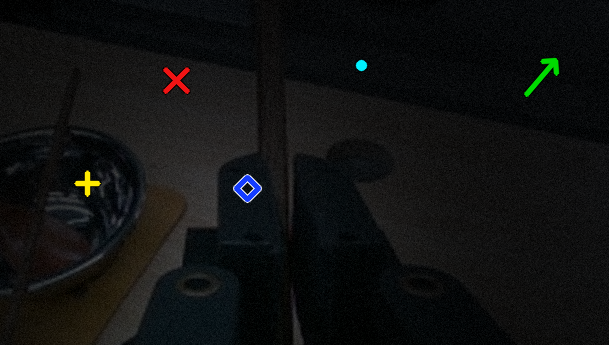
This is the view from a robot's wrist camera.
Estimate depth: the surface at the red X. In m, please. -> 0.477
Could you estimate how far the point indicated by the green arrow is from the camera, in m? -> 1.707
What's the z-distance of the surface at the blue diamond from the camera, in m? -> 0.090
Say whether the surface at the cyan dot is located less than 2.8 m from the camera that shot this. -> yes
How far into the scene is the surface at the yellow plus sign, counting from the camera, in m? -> 0.333
